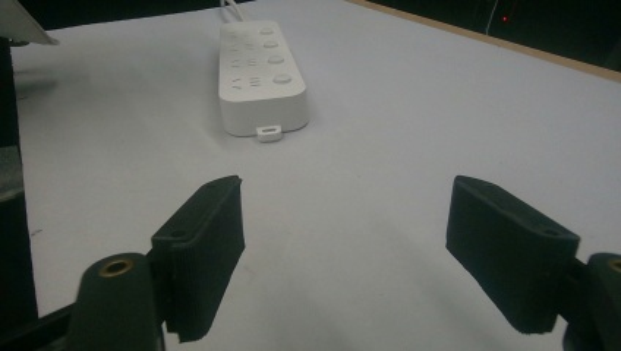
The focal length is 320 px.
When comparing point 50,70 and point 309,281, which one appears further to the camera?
point 50,70

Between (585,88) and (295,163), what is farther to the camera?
(585,88)

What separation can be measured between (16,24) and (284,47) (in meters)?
0.228

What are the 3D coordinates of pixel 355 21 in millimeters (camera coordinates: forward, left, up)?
(489, -71, 240)

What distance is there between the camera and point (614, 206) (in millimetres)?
192

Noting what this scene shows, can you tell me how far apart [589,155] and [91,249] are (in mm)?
332

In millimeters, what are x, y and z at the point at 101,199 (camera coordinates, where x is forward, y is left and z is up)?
(194, 128, -14)

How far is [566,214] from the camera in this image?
187 mm

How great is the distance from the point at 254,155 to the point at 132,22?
0.397m

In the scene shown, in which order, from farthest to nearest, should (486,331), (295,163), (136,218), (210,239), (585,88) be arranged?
(585,88) → (295,163) → (136,218) → (486,331) → (210,239)

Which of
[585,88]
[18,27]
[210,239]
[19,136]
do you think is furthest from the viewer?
[585,88]

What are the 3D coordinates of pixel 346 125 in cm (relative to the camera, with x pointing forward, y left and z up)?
(26.0, -3.0, 4.2)

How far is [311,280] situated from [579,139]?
245 mm

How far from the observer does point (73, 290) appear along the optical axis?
0.487ft

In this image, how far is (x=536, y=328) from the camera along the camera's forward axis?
0.072 metres

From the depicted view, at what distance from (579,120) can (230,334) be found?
0.320 m

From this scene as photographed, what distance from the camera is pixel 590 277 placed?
6.3 cm

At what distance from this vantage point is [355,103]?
289 mm

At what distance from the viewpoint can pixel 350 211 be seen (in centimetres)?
18.8

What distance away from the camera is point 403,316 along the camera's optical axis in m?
0.140

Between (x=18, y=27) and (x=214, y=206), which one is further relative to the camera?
(x=18, y=27)

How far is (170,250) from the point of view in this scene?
6.5 centimetres

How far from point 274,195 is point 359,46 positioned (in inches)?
11.30
